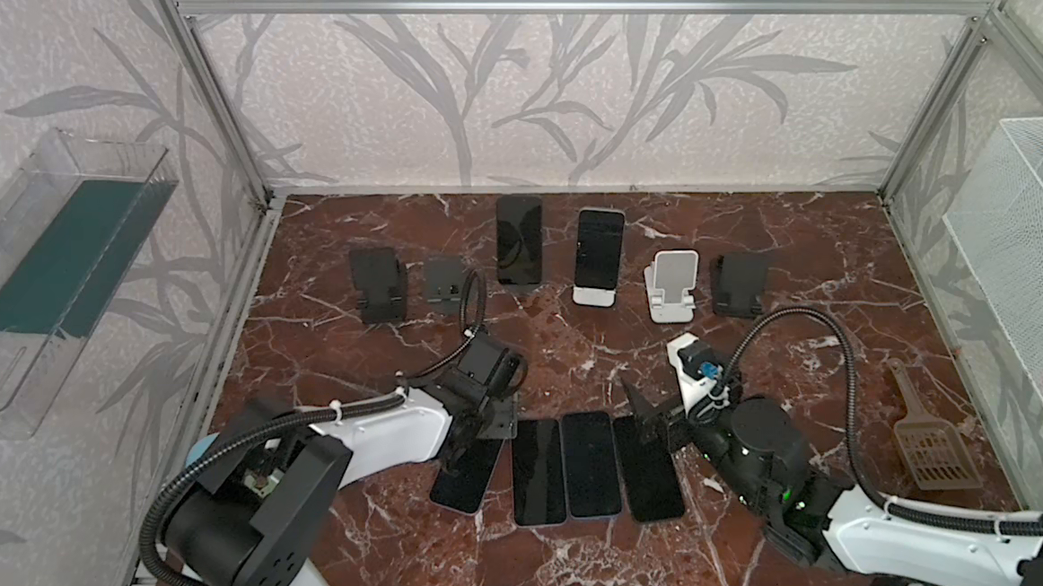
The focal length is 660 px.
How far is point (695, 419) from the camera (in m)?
0.72
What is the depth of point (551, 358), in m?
1.02
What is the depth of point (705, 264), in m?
1.15
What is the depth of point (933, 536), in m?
0.53
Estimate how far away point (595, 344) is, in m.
1.04
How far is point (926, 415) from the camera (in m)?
0.94
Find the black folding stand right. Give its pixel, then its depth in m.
(739, 278), 1.037 m
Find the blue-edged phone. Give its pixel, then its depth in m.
(589, 435), 0.926 m
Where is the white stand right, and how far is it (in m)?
(672, 280), 1.037 m
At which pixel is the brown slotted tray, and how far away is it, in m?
(936, 454), 0.920 m
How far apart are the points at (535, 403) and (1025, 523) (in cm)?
61.1
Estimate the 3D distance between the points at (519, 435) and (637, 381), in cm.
21.6
